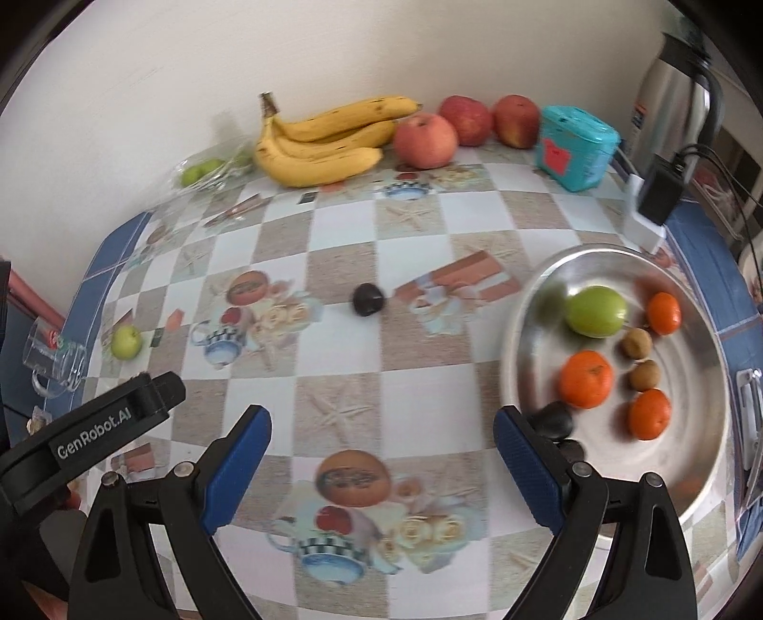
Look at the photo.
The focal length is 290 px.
**Question:** Quick one: is the small dark fruit under 1.1 cm wide?
**Answer:** nope

**Question:** Straight-line distance, the teal box at pixel x=575, y=146 to the green apple at pixel x=597, y=311?
**Answer:** 19.1 cm

**Question:** Measure the straight-line distance from the metal bowl at pixel x=534, y=305 to the small dark fruit at pixel x=367, y=299.
**Answer:** 12.2 cm

**Question:** What is the depth value of the small dark fruit?
**Answer:** 21.6 cm

